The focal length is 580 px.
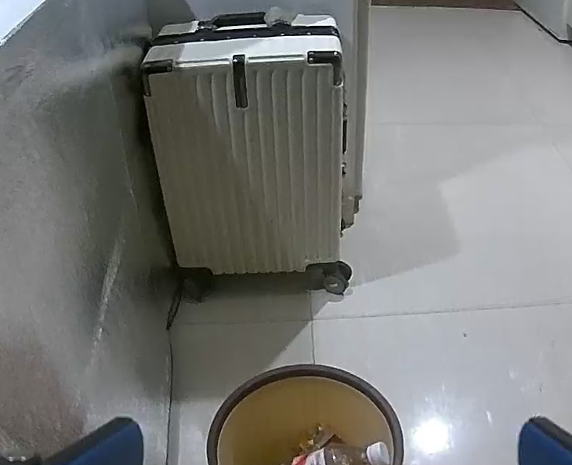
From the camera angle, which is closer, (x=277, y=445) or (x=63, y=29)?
(x=63, y=29)

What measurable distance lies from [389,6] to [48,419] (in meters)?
2.683

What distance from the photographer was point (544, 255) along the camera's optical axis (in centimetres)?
129.8

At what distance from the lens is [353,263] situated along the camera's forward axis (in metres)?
1.313

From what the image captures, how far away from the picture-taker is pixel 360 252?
1337 mm

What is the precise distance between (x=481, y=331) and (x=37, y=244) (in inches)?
35.03

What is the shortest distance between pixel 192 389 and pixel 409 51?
1723mm

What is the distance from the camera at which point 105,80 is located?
0.792 meters

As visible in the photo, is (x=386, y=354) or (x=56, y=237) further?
(x=386, y=354)

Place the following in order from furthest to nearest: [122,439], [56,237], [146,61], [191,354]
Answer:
[191,354], [146,61], [56,237], [122,439]

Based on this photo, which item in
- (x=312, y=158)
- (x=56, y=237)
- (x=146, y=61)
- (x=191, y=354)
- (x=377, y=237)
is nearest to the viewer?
(x=56, y=237)

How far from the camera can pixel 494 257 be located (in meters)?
1.302

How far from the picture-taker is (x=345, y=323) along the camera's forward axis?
1.177 meters

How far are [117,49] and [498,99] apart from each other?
4.842 feet

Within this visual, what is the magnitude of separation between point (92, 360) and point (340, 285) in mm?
655

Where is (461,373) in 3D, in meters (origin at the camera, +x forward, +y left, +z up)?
(1.058, -0.335, -0.268)

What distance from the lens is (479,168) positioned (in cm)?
158.1

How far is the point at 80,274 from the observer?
66.8 centimetres

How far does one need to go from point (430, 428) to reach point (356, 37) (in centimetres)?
76.7

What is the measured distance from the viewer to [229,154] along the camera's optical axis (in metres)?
1.034

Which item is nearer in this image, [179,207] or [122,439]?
[122,439]

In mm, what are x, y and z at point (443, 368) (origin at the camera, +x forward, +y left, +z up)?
(1070, -301, -260)

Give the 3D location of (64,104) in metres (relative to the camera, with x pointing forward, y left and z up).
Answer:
(0.640, 0.260, 0.151)
